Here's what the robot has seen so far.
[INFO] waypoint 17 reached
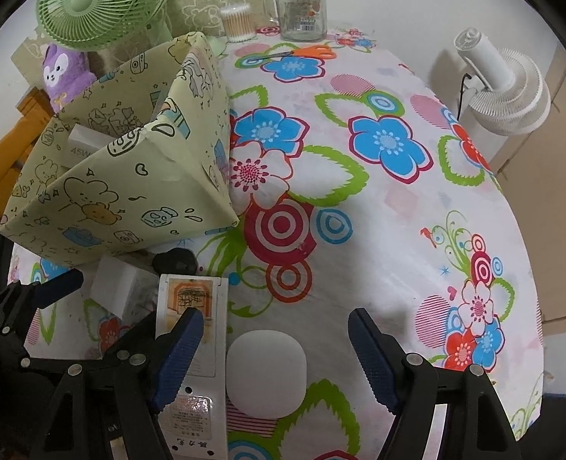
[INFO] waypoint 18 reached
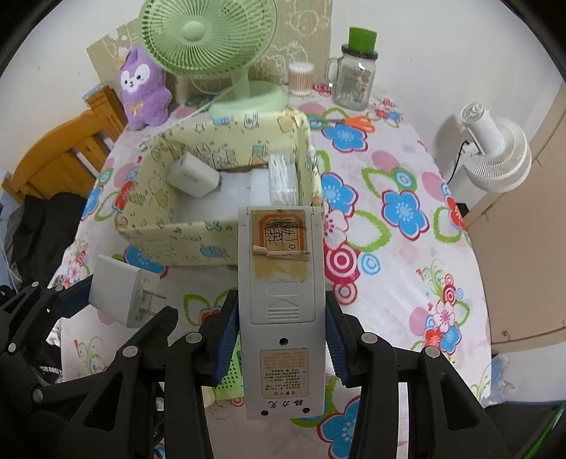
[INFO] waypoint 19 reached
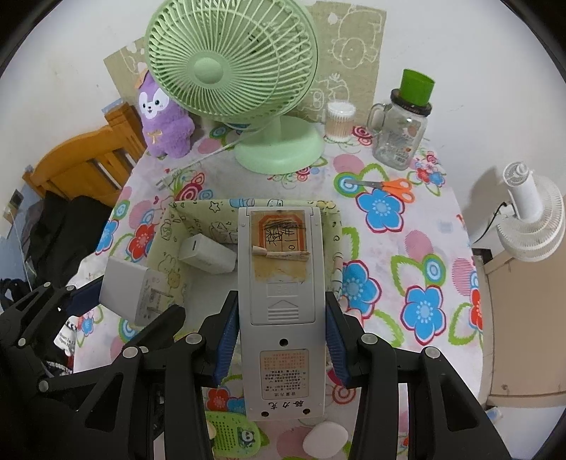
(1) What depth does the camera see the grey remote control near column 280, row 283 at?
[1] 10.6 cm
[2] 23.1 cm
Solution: [1] 10.6 cm
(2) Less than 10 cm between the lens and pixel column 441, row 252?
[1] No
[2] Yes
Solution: [1] No
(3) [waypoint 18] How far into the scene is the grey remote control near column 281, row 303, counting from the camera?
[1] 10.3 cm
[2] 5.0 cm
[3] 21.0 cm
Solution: [1] 10.3 cm
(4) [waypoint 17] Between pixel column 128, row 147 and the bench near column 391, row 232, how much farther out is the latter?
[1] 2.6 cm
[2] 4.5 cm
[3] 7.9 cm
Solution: [3] 7.9 cm
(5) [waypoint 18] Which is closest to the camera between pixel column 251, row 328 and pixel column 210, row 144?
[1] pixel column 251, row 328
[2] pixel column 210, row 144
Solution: [1] pixel column 251, row 328
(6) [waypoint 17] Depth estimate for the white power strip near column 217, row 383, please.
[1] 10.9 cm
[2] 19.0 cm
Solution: [1] 10.9 cm
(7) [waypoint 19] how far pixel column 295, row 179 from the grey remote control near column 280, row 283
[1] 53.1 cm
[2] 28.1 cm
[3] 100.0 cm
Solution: [2] 28.1 cm
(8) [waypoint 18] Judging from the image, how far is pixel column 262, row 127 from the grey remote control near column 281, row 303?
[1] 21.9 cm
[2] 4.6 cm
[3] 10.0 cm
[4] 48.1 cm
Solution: [1] 21.9 cm
